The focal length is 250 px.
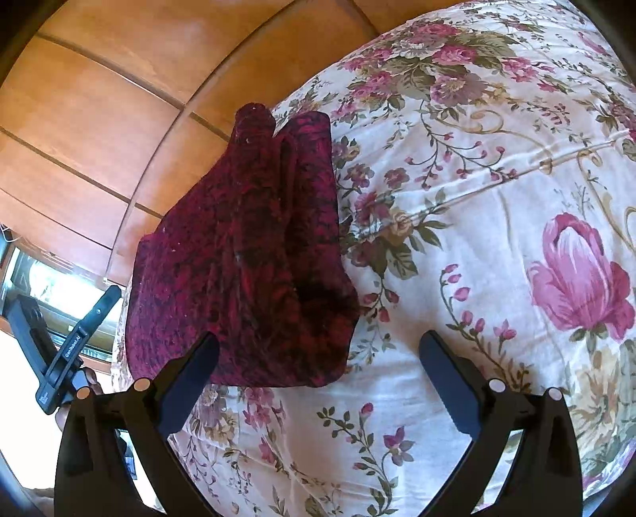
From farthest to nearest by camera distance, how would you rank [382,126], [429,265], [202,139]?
1. [202,139]
2. [382,126]
3. [429,265]

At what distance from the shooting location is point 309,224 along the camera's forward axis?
0.147 metres

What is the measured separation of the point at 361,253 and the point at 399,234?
0.026 m

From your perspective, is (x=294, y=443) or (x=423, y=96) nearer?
(x=294, y=443)

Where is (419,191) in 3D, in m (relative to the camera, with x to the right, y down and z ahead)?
(0.061, -0.045, 0.133)

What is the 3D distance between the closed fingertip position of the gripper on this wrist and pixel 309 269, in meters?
0.036

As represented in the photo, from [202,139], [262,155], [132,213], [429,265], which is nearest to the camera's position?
[429,265]

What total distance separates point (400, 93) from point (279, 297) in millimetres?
219

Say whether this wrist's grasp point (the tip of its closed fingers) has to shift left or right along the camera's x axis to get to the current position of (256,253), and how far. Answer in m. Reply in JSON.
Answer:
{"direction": "left", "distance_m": 0.028}

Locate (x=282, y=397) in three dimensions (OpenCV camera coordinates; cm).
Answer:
(-2.3, 8.5, 14.3)

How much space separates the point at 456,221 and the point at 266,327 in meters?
0.107

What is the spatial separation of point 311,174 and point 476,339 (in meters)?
0.145

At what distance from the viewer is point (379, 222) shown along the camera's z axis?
0.473 feet

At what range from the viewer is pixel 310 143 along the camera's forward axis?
0.174 metres

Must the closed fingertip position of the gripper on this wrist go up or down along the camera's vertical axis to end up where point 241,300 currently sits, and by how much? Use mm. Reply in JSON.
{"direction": "up", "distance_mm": 22}

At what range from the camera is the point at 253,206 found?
0.119 metres

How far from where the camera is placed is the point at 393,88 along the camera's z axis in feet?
0.628

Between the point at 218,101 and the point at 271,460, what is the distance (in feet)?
1.864

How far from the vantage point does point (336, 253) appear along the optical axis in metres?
0.140

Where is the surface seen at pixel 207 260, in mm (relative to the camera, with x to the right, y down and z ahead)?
(-78, -4, 163)

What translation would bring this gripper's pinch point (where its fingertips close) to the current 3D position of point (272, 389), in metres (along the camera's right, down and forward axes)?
(-0.031, 0.047, 0.021)

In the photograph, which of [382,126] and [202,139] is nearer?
[382,126]

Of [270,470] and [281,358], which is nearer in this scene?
[281,358]

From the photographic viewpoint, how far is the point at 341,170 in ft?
0.618

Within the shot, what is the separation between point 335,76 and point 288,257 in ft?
0.944

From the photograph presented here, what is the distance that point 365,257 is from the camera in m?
0.142

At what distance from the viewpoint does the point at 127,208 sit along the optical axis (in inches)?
23.78
